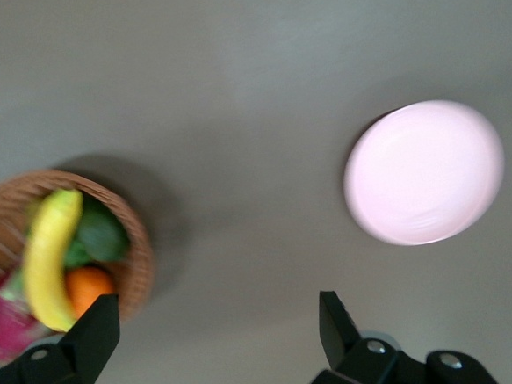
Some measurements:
**Question:** For a person standing where the camera is and facing the same way, which hand, right or left, is nearer to the banana?
A: right B: left
**Answer:** B

**Question:** Looking through the wrist camera, on which side of the gripper would you find the banana: left or right?
A: right B: left
**Answer:** B

